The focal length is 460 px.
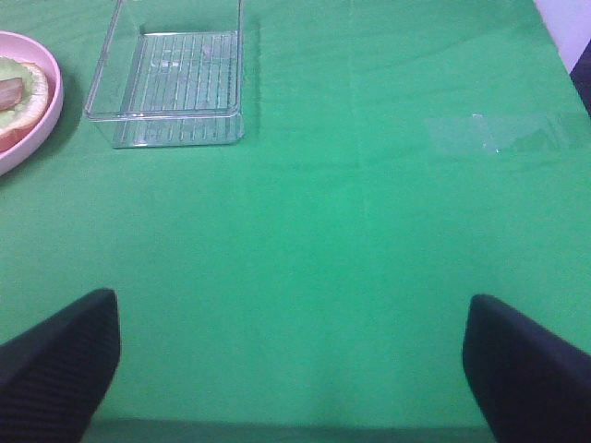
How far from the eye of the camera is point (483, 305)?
11.2cm

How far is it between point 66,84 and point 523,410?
50.9 cm

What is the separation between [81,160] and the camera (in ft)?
1.399

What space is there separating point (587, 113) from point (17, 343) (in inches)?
19.84

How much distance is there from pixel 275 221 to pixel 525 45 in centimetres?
34.8

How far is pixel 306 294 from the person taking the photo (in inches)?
13.72

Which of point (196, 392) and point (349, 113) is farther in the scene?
point (349, 113)

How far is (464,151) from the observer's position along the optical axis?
42.3 cm

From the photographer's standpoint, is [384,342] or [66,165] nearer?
[384,342]

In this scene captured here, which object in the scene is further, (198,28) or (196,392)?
(198,28)

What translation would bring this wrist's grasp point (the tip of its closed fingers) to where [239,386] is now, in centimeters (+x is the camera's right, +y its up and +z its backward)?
(-3.8, -9.1, -19.4)

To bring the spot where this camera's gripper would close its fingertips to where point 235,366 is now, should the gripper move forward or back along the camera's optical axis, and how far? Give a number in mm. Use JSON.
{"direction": "forward", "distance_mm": 201}

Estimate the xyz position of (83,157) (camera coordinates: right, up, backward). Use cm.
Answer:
(-19.5, 4.4, -42.8)

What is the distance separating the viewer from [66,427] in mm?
95

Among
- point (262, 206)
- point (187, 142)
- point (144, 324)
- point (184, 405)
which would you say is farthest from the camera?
point (187, 142)

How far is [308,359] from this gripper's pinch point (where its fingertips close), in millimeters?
216

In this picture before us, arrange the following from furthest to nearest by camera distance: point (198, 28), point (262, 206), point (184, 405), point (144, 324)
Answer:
point (198, 28) → point (262, 206) → point (144, 324) → point (184, 405)

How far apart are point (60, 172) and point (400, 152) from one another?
1.010ft

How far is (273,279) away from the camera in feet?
1.169

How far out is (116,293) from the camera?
353 mm

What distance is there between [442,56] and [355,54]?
9.3 cm

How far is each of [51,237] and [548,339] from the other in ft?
1.247

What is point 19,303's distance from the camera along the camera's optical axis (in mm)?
349

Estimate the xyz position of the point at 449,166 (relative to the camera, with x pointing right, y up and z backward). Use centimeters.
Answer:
(13.7, 3.5, -41.4)

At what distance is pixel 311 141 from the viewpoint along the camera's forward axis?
0.434 meters

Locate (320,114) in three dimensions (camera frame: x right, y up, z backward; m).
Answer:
(0.025, 0.089, -0.453)

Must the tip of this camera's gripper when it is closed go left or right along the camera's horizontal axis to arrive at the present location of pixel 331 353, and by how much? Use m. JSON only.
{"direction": "right", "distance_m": 0.025}
